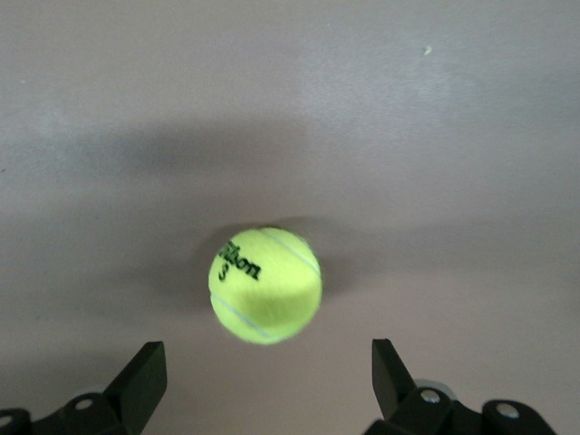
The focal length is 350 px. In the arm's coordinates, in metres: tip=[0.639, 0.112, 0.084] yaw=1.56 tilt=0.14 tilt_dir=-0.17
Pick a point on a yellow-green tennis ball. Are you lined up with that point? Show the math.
Yellow-green tennis ball: at (265, 274)
Spot straight below the gripper: (273, 315)
Gap right in the image ≈ -0.004 m
Gap up in the image ≈ 0.022 m
Image right, in the arm's axes = (cos(yaw), sin(yaw)) = (cos(1.56), sin(1.56)) = (0.011, 1.000)
Image up, in the arm's axes = (-sin(yaw), cos(yaw)) = (-1.000, 0.011)
Move = gap right * image right + gap up * image up = -0.004 * (0.011, 1.000) + 0.022 * (-1.000, 0.011) = (-0.022, -0.004) m
Goal = tip + move = (0.639, 0.112) + (-0.022, -0.004) = (0.617, 0.108) m
Distance to move = sqrt((-0.022)^2 + (-0.004)^2) = 0.022 m
Lined up (within 0.02 m)? 0.022 >= 0.02, so no
